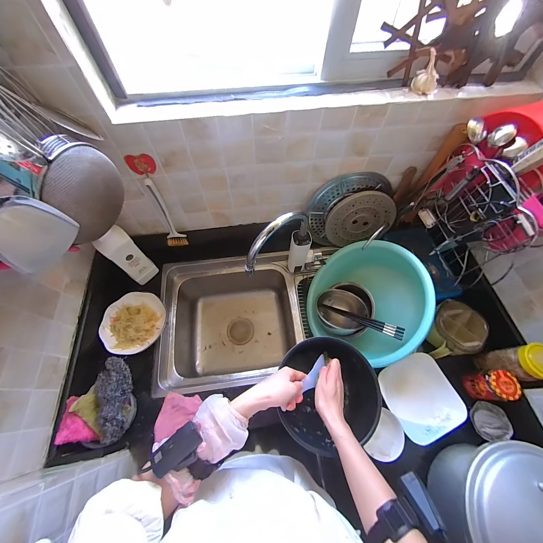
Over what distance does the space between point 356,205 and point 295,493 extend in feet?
2.303

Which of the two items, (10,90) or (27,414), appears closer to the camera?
(10,90)

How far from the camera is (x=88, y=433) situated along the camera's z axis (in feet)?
1.851

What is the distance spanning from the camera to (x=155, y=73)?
21.54 inches

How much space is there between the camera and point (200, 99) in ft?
1.630

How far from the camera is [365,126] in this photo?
0.547 metres

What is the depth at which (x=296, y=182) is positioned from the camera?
0.672 m

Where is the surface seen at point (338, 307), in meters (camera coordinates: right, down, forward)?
(0.227, 0.124, 0.807)

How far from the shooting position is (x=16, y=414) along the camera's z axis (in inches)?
18.24

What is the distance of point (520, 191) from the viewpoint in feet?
1.532

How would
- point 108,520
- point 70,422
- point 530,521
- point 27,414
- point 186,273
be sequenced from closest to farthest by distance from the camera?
point 108,520
point 530,521
point 27,414
point 70,422
point 186,273

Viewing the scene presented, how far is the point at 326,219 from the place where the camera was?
777 mm

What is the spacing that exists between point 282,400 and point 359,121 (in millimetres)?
608

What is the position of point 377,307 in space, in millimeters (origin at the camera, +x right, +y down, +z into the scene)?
(355, 122, 798)

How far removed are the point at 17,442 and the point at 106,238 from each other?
0.453m

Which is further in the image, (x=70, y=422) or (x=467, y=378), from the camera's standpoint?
(x=467, y=378)

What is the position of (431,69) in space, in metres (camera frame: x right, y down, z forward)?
(0.329, -0.417, 0.490)

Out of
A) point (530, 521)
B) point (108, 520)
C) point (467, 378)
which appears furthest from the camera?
point (467, 378)

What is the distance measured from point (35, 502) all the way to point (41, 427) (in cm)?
19.6

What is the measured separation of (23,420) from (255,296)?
724mm

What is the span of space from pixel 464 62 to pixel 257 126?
1.476ft

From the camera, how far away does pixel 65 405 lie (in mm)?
572
